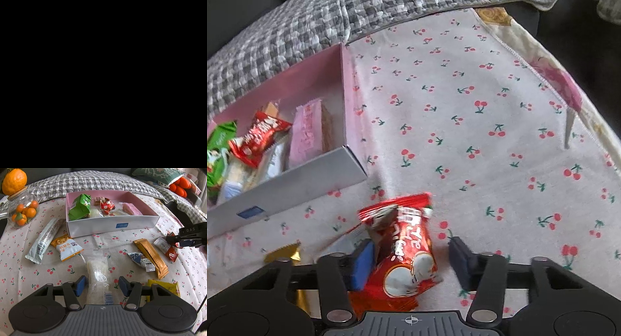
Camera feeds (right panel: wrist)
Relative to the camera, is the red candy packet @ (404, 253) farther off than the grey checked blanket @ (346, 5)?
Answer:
no
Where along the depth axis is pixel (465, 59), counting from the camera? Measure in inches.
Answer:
approximately 10.7 in
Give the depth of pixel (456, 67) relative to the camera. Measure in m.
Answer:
approximately 0.266 m
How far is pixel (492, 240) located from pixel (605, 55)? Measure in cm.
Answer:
approximately 48.0 cm
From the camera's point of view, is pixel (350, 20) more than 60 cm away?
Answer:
no
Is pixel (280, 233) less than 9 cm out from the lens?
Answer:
no
